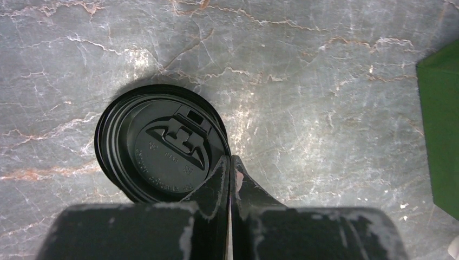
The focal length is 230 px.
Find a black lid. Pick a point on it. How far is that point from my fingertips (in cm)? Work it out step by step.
Where the fingertips would meet: pixel (230, 160), depth ≈ 14.9 cm
Black lid: pixel (161, 146), depth ≈ 17.0 cm
Ahead = object depth - fingertip depth = 17.0 - 14.9 = 2.1 cm
Right of the fingertips ≈ -5.0 cm
Down from the fingertips ≈ -0.7 cm
Straight-line distance = √(ahead² + right² + down²) = √(2.1² + (-5.0)² + (-0.7)²) = 5.5 cm
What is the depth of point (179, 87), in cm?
16.9
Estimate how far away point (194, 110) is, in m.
0.16
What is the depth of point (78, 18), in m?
0.14
